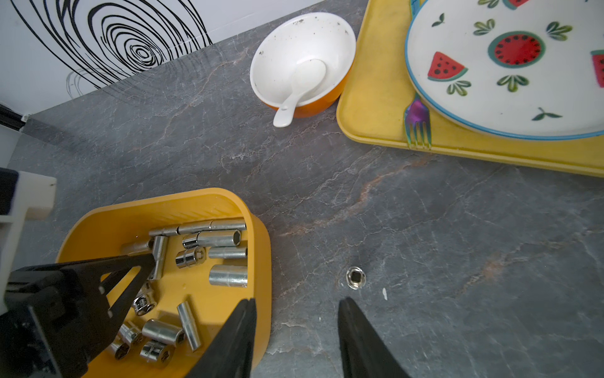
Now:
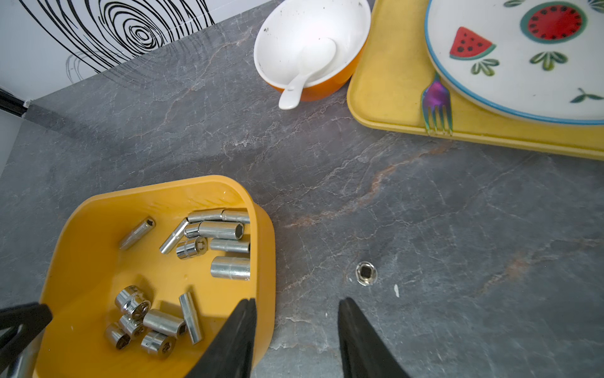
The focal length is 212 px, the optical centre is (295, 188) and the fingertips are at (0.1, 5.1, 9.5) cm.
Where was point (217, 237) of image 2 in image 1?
[215, 246]
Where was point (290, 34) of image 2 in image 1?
[283, 57]
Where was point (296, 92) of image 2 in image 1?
[289, 111]
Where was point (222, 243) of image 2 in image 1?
[220, 250]
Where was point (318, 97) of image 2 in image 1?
[310, 114]
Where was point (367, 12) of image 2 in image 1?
[352, 39]
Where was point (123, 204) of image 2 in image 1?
[122, 216]
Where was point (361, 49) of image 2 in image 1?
[348, 71]
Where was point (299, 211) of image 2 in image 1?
[293, 220]
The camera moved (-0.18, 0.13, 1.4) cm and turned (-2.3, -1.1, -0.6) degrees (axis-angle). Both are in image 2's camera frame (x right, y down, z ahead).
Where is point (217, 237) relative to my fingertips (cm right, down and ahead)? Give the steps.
In image 1: (215, 246)
Lens distortion: small
With the camera's turn undone = (215, 246) rotated by (2.3, 1.1, 0.6) degrees = (220, 236)
Shift in x = 220 - 217 = 3 px, too small to triangulate
Depth ≈ 23.0 cm
Right of the camera ≈ -8.5 cm
Down from the camera ≈ 5.0 cm
From the fingertips = (right, down, depth) - fingertips = (-8.5, 5.0, 23.0) - (0.1, 5.1, 9.5) = (-8.6, -0.1, 13.5) cm
Is that point where the fingertips would close? no
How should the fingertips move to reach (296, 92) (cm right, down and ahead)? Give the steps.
In image 1: (289, 111)
Lens distortion: small
With the camera's turn undone = (289, 111) rotated by (2.3, 1.1, 0.6) degrees = (294, 101)
Shift in y = 101 - 92 = 9 px, too small to triangulate
Depth ≈ 17.1 cm
Right of the camera ≈ 0.1 cm
Down from the camera ≈ -7.2 cm
From the fingertips = (right, down, depth) - fingertips = (0.1, -7.2, 17.1) - (0.1, 5.1, 9.5) = (0.0, -12.3, 7.6) cm
Is that point where the fingertips would close? no
